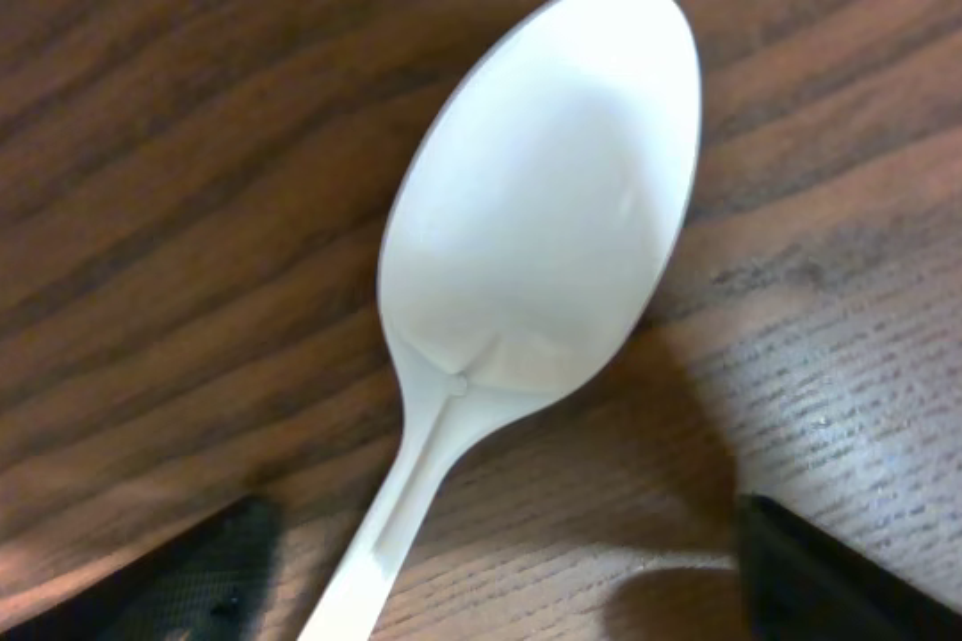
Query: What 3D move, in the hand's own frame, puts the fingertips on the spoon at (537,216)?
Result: right 0.6 centimetres, up 5.0 centimetres, forward 0.7 centimetres
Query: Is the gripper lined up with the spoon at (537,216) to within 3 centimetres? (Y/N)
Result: N
